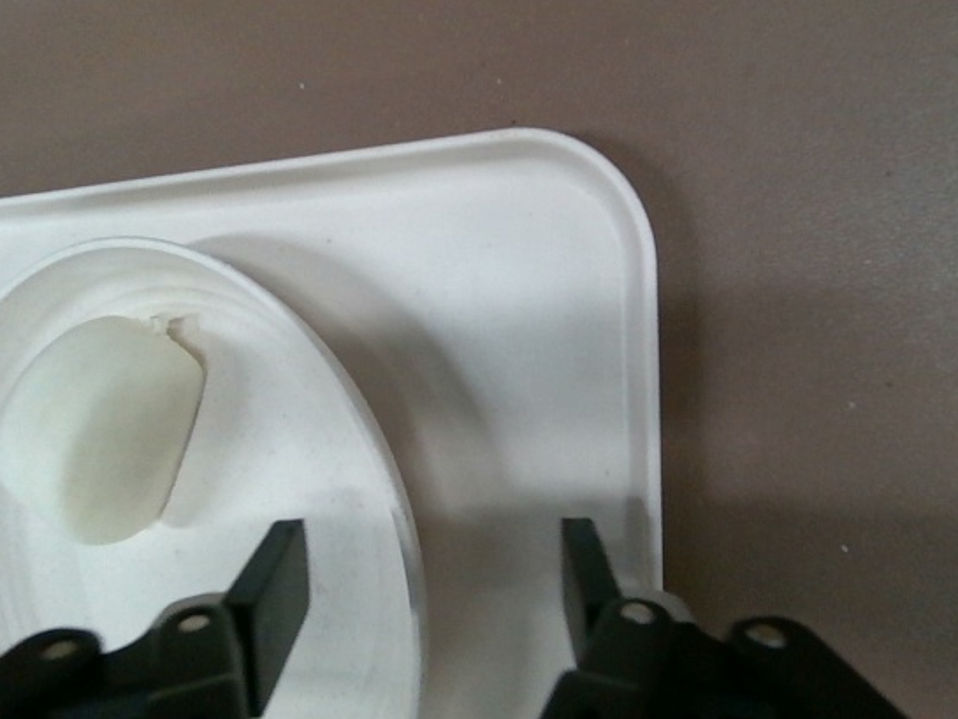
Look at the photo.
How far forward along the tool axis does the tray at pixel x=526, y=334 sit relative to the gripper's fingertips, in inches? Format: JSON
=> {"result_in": 0.5}
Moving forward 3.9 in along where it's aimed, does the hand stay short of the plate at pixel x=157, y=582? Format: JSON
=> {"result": false}
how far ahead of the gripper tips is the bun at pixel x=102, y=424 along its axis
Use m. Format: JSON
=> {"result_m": 0.021}
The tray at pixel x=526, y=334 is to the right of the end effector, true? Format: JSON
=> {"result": true}
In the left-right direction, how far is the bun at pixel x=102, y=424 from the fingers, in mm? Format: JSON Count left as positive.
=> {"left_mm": 89}
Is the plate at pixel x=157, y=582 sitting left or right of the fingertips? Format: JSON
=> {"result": "left"}
